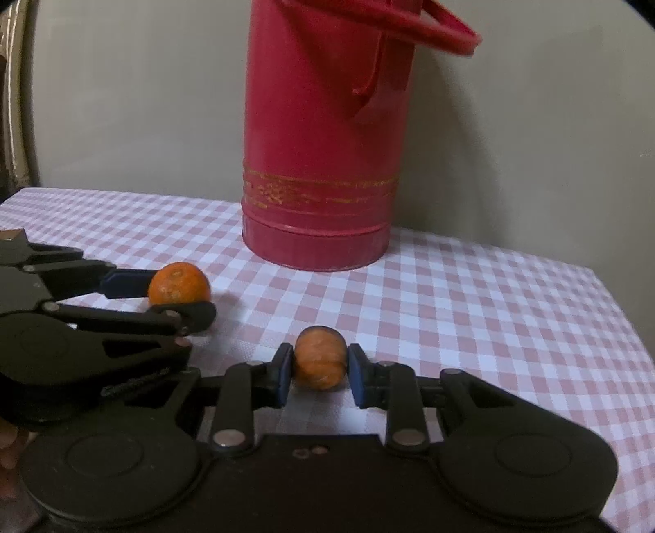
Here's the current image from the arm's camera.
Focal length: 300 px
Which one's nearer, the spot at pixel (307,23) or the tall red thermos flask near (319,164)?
spot at pixel (307,23)
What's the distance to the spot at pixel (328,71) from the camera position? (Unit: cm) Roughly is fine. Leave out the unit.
18
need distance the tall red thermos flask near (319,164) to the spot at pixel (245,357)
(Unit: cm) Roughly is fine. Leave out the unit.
15
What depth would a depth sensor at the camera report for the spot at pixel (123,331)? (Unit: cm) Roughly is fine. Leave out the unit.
11
